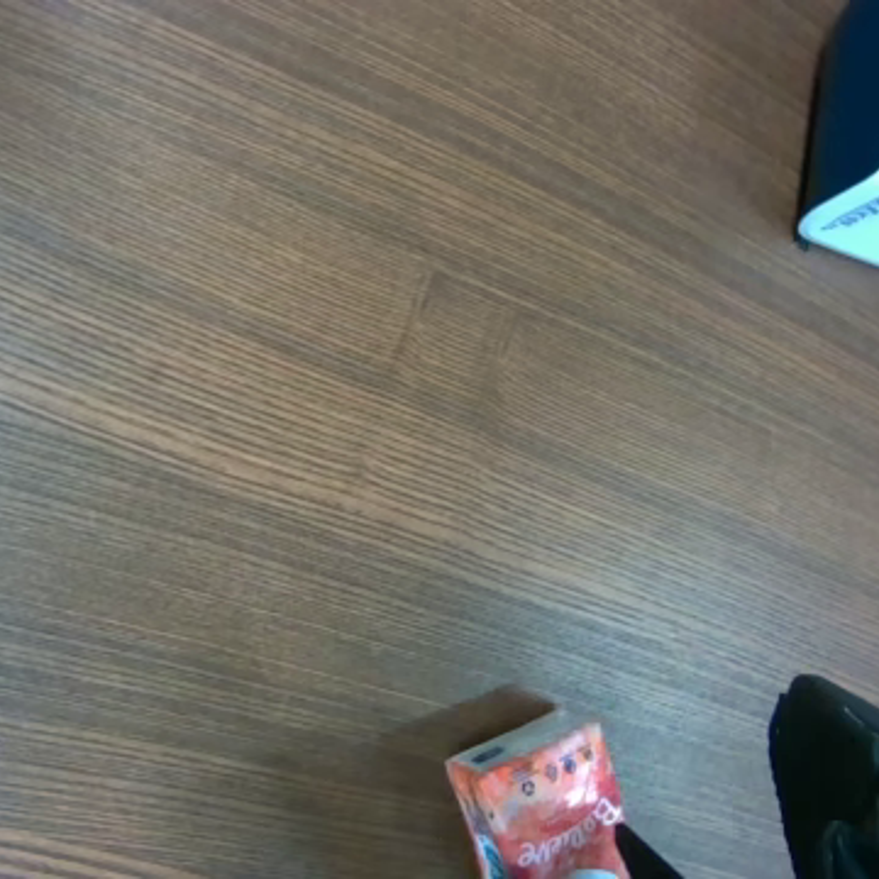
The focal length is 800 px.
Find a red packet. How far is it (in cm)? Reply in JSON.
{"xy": [535, 782], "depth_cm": 26.3}
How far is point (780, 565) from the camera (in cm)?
34.4
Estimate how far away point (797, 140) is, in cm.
35.5
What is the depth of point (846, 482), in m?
0.359
